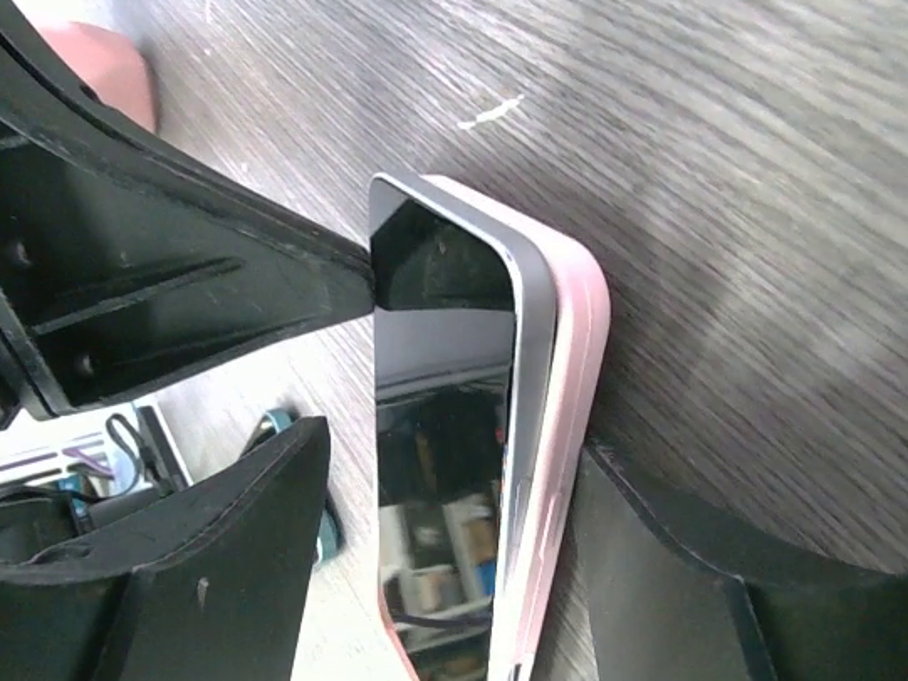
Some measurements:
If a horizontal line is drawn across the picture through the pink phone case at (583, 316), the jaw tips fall below it.
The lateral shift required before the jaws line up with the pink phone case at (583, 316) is 0.024 m to the right.
